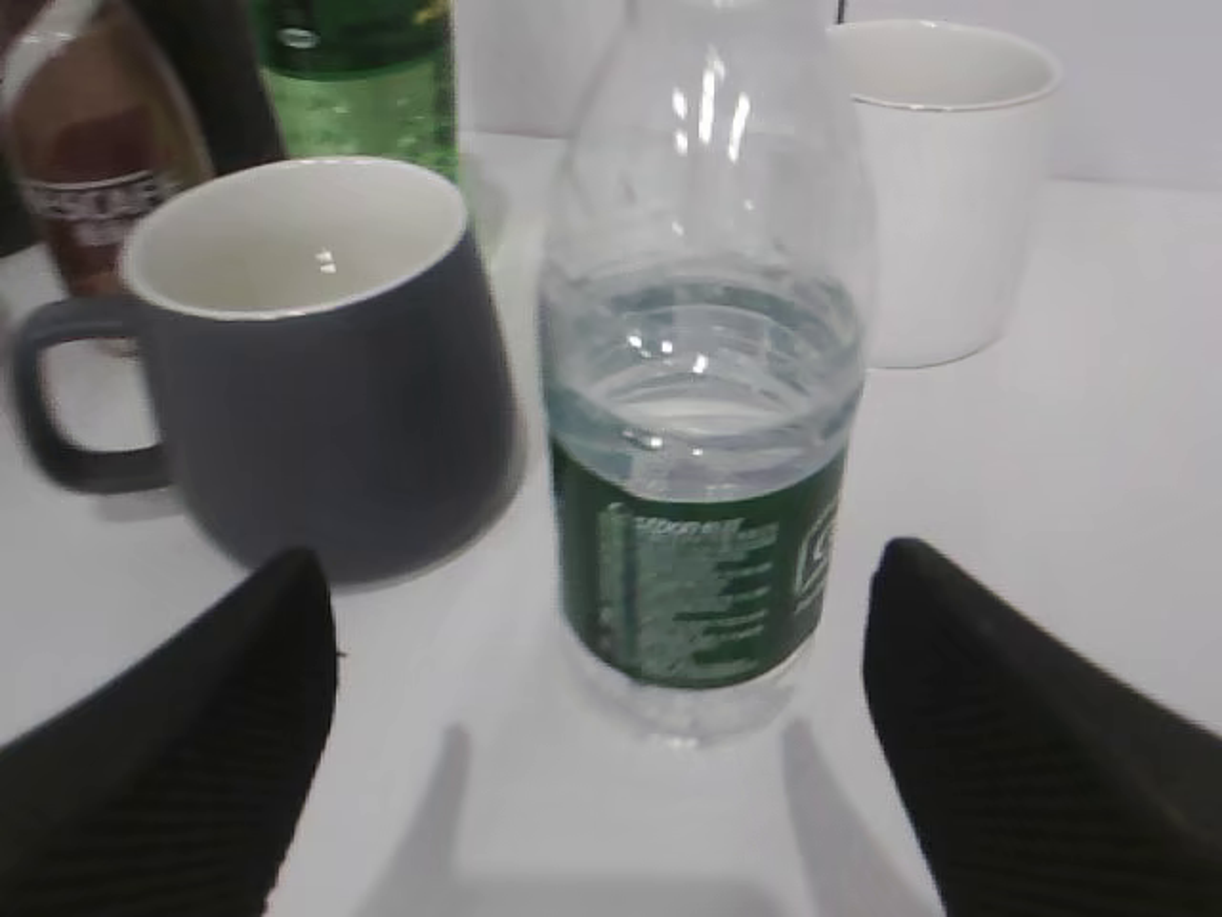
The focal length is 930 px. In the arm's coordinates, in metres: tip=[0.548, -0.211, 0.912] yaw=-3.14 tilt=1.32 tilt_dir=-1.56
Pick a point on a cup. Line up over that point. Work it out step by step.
Cup: pixel (308, 310)
Spot straight below the gripper: (624, 916)
Gap right in the picture ~ -0.059 m
Gap up in the picture ~ 0.085 m
Picture right, in the arm's axes = (cos(yaw), sin(yaw)) = (cos(-3.14), sin(-3.14)) = (-1.000, -0.002)
Picture up, in the arm's axes = (-sin(yaw), cos(yaw)) = (0.002, -1.000)
Move = gap right * picture right + gap up * picture up = -0.059 * (-1.000, -0.002) + 0.085 * (0.002, -1.000) = (0.059, -0.085) m
Goal = tip + move = (0.548, -0.211) + (0.059, -0.085) = (0.607, -0.296) m
Length of the move = sqrt(0.059**2 + (-0.085)**2) = 0.103 m
Lined up to begin with (within 0.02 m)? 0.103 >= 0.02, so no
